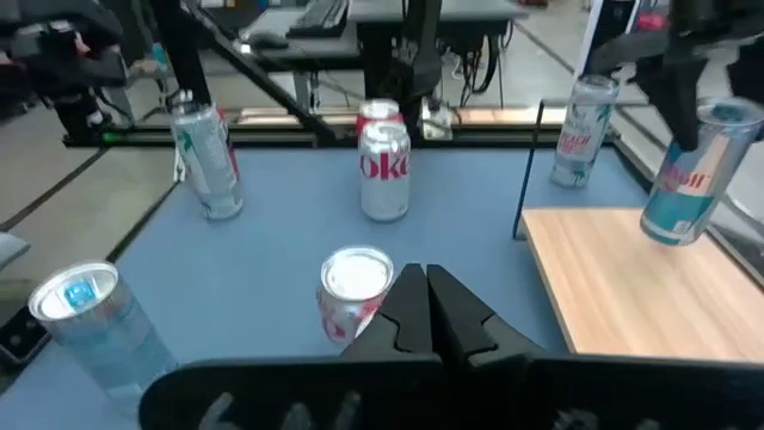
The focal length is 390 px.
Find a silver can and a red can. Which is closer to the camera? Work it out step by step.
Silver can: pixel (386, 142), depth ≈ 46.3 cm
Red can: pixel (380, 109), depth ≈ 51.4 cm
Depths: 46.3 < 51.4
Closer: silver can
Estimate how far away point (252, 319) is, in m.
0.408
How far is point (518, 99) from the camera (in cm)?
296.8
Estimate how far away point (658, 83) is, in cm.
31.1
